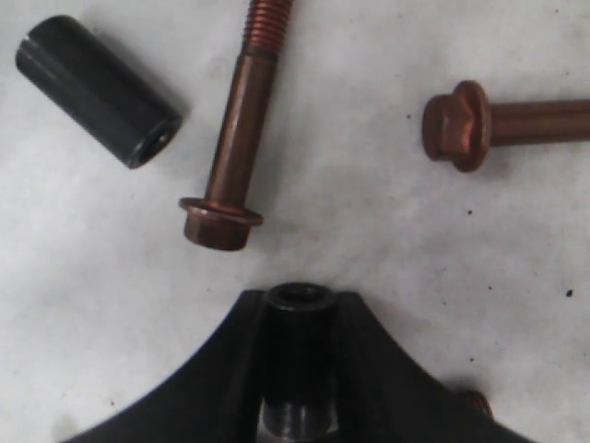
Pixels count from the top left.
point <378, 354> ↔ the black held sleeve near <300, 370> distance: 28 mm
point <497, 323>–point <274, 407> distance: 61 mm
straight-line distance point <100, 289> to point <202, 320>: 29 mm
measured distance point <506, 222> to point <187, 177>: 82 mm
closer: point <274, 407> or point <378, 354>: point <378, 354>
